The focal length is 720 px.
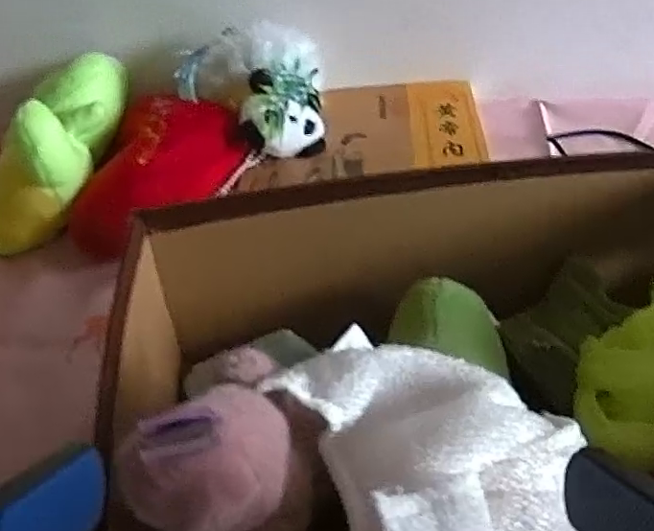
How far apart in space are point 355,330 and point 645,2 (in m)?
0.442

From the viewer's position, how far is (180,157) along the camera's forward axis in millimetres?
482

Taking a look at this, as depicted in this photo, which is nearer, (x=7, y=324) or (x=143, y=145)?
(x=7, y=324)

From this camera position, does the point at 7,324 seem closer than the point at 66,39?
Yes

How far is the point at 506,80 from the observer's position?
0.591m

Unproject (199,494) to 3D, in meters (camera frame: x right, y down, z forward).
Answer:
(-0.033, 0.058, 0.174)

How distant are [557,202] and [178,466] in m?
0.252

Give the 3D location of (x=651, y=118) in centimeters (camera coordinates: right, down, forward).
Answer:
(28.1, -12.9, 56.4)

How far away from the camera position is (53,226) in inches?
19.19

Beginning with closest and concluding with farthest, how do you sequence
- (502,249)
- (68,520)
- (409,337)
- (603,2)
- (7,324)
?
(68,520) < (409,337) < (502,249) < (7,324) < (603,2)

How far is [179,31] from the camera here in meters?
0.567

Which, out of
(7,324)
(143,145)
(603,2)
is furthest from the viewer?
(603,2)

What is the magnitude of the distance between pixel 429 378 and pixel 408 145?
314 mm

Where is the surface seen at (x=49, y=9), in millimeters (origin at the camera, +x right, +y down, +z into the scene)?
(-239, -220, 551)

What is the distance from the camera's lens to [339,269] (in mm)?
364

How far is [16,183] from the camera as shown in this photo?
472 millimetres

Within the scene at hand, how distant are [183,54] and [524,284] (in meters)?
0.311

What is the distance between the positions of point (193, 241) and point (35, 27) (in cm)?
35.2

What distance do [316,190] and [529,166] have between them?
0.345 ft

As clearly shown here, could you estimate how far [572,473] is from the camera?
132mm

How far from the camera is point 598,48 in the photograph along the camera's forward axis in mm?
565

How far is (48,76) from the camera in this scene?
53.7 centimetres

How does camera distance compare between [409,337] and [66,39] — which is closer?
[409,337]
